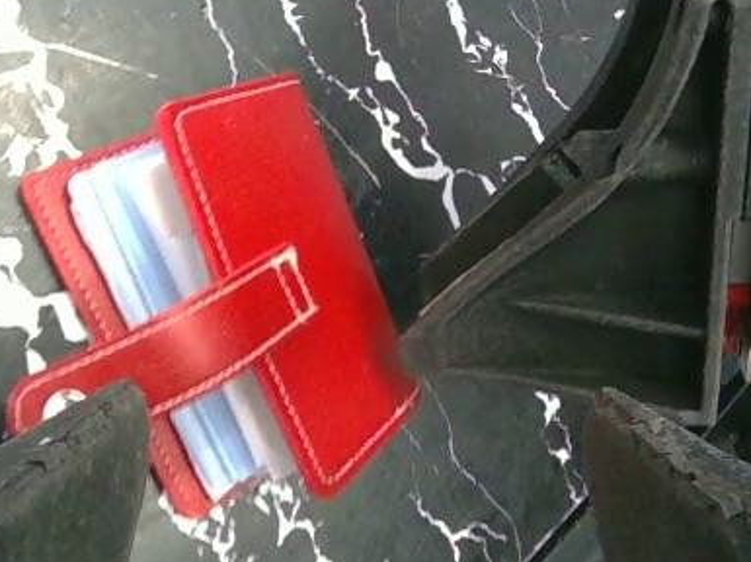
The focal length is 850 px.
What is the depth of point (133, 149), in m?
0.232
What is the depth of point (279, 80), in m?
0.231
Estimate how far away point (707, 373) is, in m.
0.196
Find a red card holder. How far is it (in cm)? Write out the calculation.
Pixel: (285, 321)
Endpoints: (14, 390), (366, 255)
Apparent span = sqrt((366 - 14)^2 + (390 - 255)^2) = 377 px
Real span ≈ 9.9 cm
Distance from the camera = focal length * real span / apparent span = 850 * 9.9 / 377 = 22.3 cm
